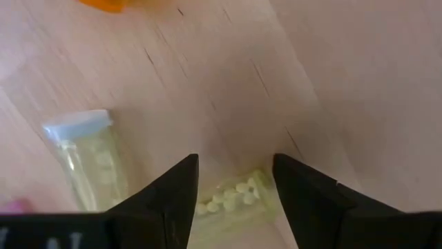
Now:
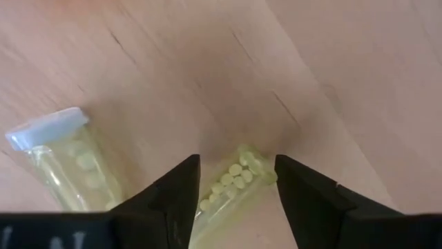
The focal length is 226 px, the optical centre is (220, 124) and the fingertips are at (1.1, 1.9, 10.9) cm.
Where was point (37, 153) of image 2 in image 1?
[64, 146]
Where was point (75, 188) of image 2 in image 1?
[89, 183]
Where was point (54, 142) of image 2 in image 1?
[80, 139]
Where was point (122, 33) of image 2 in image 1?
[154, 53]
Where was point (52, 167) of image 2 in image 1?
[74, 161]
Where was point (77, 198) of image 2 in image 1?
[89, 192]
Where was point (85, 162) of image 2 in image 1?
[102, 160]
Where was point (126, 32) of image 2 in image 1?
[157, 53]
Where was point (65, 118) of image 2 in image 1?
[91, 118]
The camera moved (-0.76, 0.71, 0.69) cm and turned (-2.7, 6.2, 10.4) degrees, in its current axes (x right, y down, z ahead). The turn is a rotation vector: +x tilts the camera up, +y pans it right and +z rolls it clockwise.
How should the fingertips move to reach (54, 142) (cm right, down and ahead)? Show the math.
Match in image 1: (80, 139)
Lens distortion: small
With the camera's turn undone = (80, 139) rotated by (2.7, -6.2, -10.4) degrees = (49, 158)
Disparity in y = 158 − 142 = 16 px
Pixels from centre = 158 − 124 = 34 px
Depth = (focal length × move down − pixels from centre × move ahead) ÷ disparity = (226 × 0.71 − 34 × 0.69) ÷ 16 = (160.46 − 23.46) ÷ 16 = 137 ÷ 16 = 8.6 cm
Right of the camera = (x − centre x) × depth ÷ focal length = (54 − 220) × 8.6 ÷ 226 = -6.3 cm
Down from the camera = (y − centre y) × depth ÷ focal length = (142 − 124) × 8.6 ÷ 226 = 0.7 cm
Offset = (right, down, depth) − fingertips = (-6.3, 0.7, 8.6) − (1.1, 1.9, 10.9) = (-7.4, -1.2, -2.3) cm
Between the fingers? no
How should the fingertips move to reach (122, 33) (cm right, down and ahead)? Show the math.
Match in image 1: (154, 53)
Lens distortion: small
With the camera's turn undone = (154, 53) rotated by (2.7, -6.2, -10.4) degrees = (112, 54)
Disparity in y = 54 − 33 = 21 px
Pixels from centre = 54 − 124 = -70 px
Depth = (focal length × move down − pixels from centre × move ahead) ÷ disparity = (226 × 0.71 − (-70) × 0.69) ÷ 21 = (160.46 − (-48.3)) ÷ 21 = 208.76 ÷ 21 = 9.9 cm
Right of the camera = (x − centre x) × depth ÷ focal length = (122 − 220) × 9.9 ÷ 226 = -4.3 cm
Down from the camera = (y − centre y) × depth ÷ focal length = (33 − 124) × 9.9 ÷ 226 = -4.0 cm
Offset = (right, down, depth) − fingertips = (-4.3, -4.0, 9.9) − (1.1, 1.9, 10.9) = (-5.4, -5.9, -1.0) cm
Between the fingers? no
